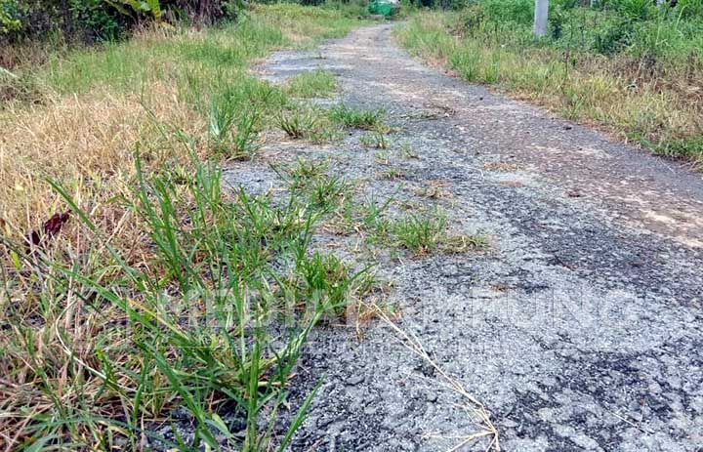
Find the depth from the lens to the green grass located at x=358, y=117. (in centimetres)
roughly 412.7 cm

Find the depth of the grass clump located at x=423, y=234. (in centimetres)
roughly 258.2 cm

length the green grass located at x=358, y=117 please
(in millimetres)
roughly 345 mm

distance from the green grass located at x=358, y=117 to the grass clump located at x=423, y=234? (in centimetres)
roughly 170.0 cm

